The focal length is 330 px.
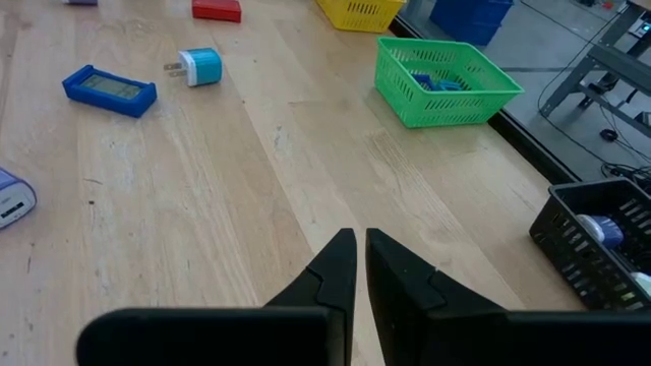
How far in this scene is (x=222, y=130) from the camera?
30.2 centimetres

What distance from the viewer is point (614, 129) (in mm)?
2390

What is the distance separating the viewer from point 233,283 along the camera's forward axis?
212mm

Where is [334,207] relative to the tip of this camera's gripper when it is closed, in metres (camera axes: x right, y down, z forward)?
(-0.004, 0.000, 0.164)

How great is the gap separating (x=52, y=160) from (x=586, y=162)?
254.9cm

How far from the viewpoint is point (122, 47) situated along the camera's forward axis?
13.79 inches

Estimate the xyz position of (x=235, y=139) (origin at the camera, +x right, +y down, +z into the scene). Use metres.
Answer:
(-0.082, -0.041, 0.298)

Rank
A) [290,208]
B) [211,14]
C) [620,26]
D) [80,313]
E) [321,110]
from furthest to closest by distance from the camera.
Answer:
1. [620,26]
2. [211,14]
3. [321,110]
4. [290,208]
5. [80,313]

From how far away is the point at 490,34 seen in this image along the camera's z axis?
2.917m

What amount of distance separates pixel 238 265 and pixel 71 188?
0.130m

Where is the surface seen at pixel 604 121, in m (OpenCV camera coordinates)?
(2.102, -0.483, 2.474)

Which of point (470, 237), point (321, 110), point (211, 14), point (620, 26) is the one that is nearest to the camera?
point (470, 237)

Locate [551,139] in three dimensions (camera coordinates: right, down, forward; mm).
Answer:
(1462, -296, 2126)

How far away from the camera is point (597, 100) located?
2.215 meters

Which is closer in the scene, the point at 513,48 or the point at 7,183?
the point at 7,183

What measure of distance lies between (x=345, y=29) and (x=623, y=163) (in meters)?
2.492

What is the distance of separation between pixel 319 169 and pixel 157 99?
16.8 cm

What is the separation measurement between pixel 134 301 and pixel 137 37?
31.3 centimetres

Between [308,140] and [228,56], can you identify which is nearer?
[308,140]

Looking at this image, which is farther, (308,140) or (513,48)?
(513,48)

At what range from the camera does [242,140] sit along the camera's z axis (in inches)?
11.79

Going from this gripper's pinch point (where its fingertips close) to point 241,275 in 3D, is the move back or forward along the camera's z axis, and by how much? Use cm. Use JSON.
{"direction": "forward", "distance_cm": 10.7}

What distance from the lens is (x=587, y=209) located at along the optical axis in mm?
313

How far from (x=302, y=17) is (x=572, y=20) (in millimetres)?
4631

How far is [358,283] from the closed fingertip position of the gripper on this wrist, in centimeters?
13.4

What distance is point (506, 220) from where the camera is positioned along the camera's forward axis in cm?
31.2

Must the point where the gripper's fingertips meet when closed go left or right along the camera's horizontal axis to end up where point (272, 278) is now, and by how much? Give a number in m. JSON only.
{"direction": "left", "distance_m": 0.047}
